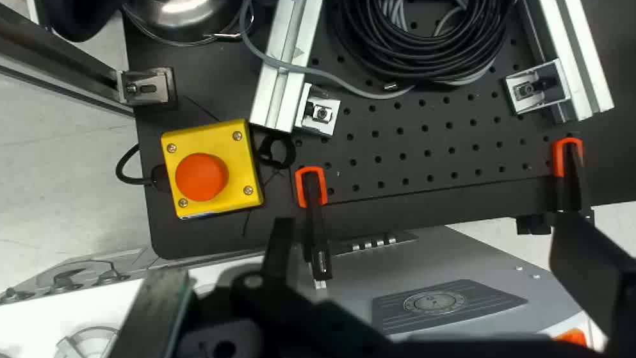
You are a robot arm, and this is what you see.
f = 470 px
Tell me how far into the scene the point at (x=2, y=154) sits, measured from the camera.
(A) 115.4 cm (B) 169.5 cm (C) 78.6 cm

A

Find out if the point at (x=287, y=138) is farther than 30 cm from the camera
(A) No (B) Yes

B

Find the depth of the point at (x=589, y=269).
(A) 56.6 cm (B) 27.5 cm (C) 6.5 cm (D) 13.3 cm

D

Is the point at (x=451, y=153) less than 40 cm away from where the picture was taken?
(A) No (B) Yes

A

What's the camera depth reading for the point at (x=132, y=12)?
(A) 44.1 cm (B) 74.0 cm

A

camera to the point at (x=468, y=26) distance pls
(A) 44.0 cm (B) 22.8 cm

A

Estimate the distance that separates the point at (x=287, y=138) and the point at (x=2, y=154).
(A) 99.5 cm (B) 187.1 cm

A

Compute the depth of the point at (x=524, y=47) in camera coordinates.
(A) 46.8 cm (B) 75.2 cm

A

